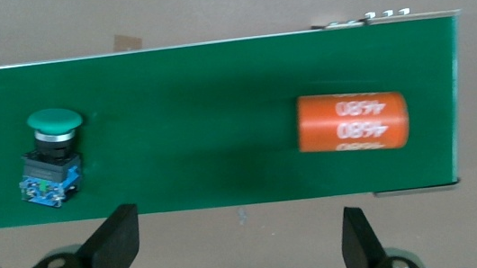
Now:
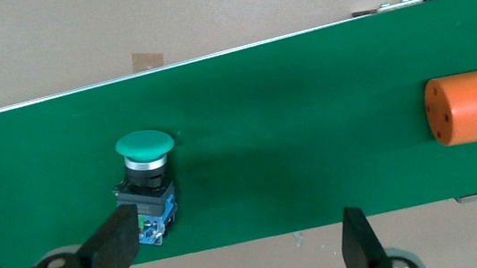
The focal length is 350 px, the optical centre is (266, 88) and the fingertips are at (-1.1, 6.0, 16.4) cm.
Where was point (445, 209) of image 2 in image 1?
[364, 202]
